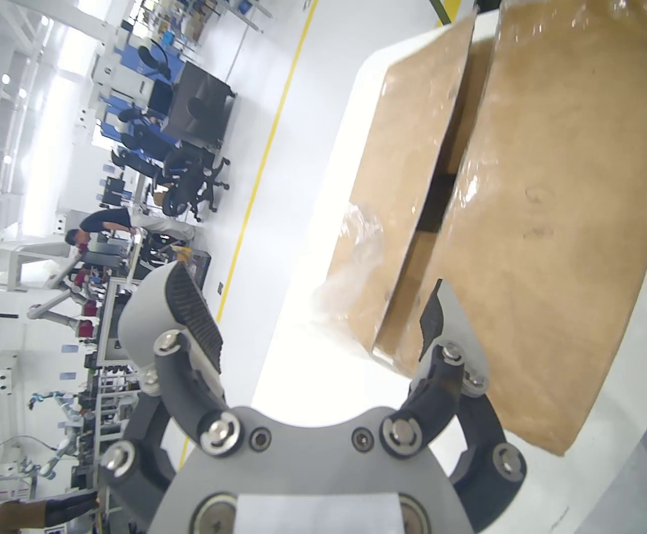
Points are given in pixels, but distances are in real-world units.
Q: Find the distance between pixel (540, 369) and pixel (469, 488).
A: 130 mm
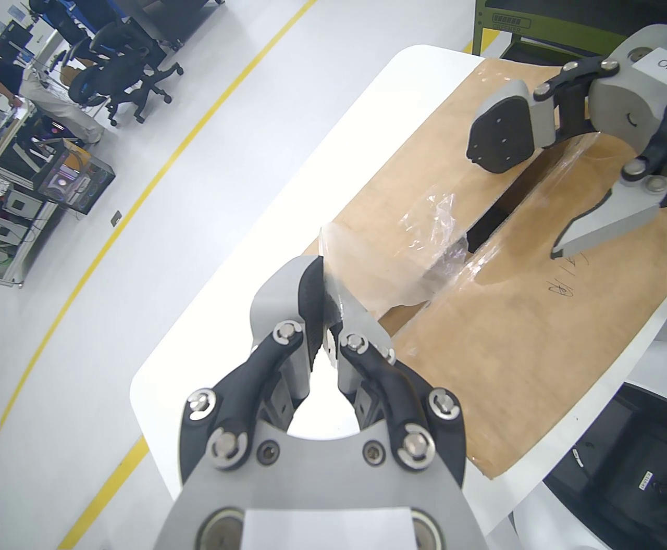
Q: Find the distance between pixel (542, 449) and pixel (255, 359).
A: 378 mm
